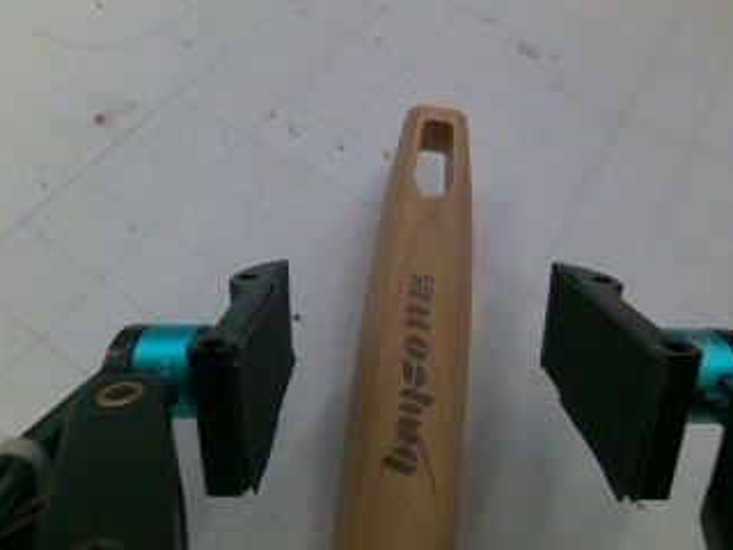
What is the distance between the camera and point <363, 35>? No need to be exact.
7 in.
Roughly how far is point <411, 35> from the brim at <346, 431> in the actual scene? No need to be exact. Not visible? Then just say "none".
none
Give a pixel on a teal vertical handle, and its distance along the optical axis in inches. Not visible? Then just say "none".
none
